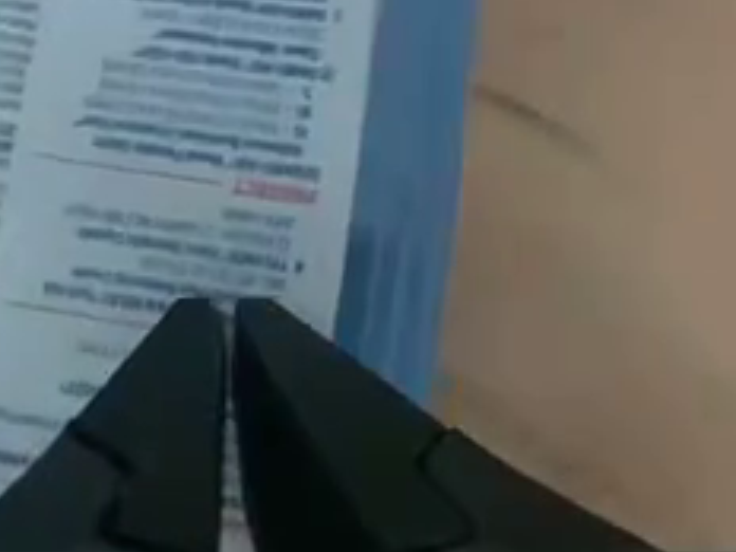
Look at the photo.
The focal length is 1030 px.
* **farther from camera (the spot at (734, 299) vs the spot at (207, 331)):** The spot at (734, 299)
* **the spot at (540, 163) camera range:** 15.0 cm
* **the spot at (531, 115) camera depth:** 15.0 cm
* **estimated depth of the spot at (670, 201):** 15.1 cm
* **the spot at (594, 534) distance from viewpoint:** 6.6 cm
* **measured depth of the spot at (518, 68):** 15.1 cm
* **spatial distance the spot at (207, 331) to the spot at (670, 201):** 8.0 cm
